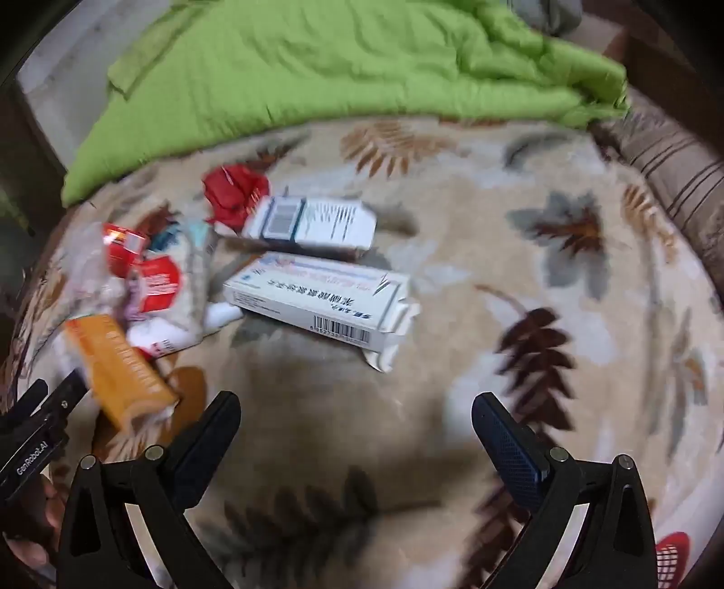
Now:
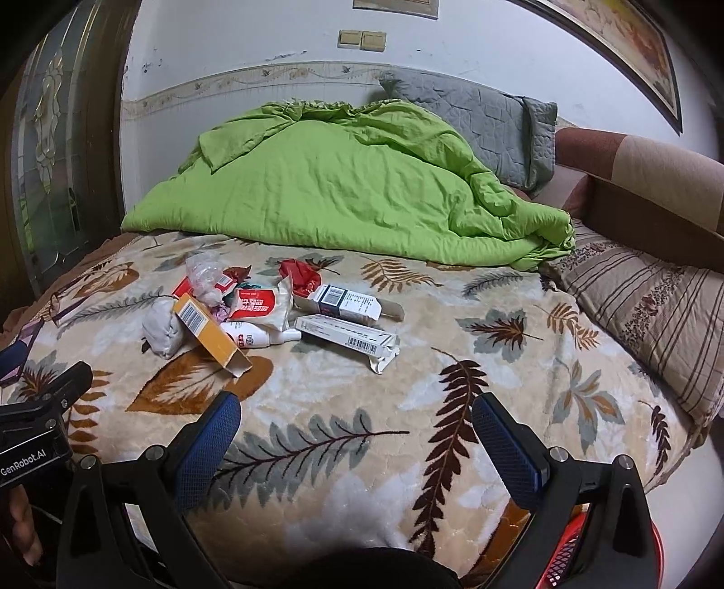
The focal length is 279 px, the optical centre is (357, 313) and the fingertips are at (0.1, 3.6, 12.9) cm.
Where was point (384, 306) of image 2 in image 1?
[381, 213]
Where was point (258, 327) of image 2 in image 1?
[171, 324]
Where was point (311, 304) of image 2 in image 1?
[252, 240]
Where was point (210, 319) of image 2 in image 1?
[103, 346]
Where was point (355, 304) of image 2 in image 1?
[324, 227]
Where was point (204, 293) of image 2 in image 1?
[96, 290]
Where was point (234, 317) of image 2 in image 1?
[144, 311]
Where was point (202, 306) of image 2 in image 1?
[91, 327]
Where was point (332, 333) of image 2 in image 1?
[284, 308]
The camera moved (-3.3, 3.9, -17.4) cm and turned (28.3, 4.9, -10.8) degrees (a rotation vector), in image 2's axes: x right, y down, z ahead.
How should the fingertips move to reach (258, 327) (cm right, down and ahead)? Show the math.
Same point in image 1: (171, 324)
Lens distortion: too large to triangulate
Depth by eye ≈ 30.7 cm
Right of the camera ≈ -11.4 cm
Down from the camera ≈ 1.6 cm
From the fingertips = (right, down, depth) - fingertips = (-11.4, 1.6, 30.7) - (0.1, 3.6, 12.9) = (-11.5, -2.0, 17.8) cm
If I closed now, would that point be between the fingertips? no
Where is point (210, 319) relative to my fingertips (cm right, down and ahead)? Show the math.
Same point in image 1: (103, 346)
Lens distortion: too large to triangulate
Depth by eye ≈ 24.6 cm
Right of the camera ≈ -14.4 cm
Down from the camera ≈ 0.6 cm
From the fingertips = (right, down, depth) - fingertips = (-14.4, 0.6, 24.6) - (0.1, 3.6, 12.9) = (-14.5, -3.0, 11.7) cm
If I closed now, would that point be between the fingertips? no
